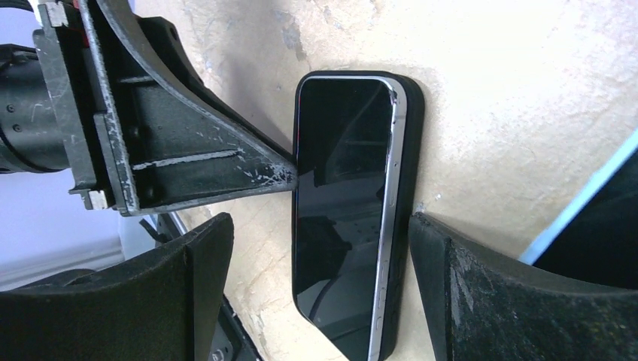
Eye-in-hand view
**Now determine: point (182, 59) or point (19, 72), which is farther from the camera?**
point (182, 59)

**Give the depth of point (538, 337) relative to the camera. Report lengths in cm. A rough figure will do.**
6

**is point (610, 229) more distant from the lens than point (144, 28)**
No

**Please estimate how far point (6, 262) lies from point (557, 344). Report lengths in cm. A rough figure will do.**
74

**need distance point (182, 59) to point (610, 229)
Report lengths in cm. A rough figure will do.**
21

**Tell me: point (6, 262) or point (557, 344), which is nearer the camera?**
point (557, 344)

